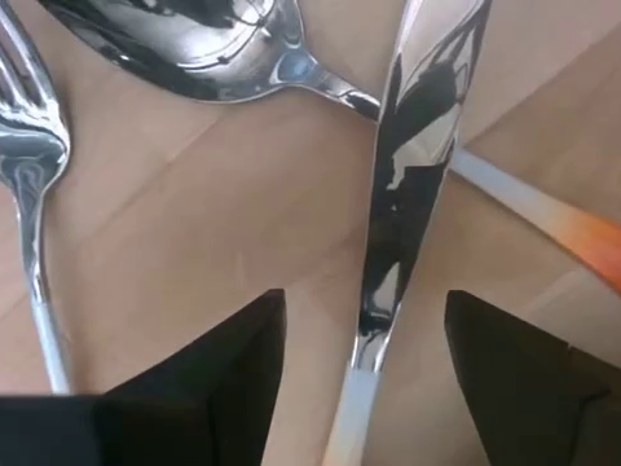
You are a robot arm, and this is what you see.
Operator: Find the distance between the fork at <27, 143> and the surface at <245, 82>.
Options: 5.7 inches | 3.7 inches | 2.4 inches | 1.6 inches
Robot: 2.4 inches
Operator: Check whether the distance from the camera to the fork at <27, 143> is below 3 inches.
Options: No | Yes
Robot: No
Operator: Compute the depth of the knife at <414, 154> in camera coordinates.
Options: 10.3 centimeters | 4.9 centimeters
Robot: 10.3 centimeters
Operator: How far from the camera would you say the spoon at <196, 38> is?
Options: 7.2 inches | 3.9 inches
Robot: 3.9 inches
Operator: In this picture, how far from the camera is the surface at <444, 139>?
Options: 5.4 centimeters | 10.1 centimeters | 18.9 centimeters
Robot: 10.1 centimeters
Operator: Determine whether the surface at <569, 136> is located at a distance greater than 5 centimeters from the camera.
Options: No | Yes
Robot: Yes
